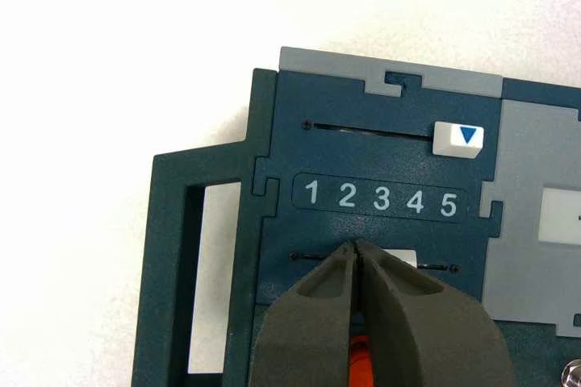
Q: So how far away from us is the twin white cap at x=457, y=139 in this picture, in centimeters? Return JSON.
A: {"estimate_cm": 13.7}
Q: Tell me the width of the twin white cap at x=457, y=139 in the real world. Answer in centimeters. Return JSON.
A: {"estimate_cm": 1.9}
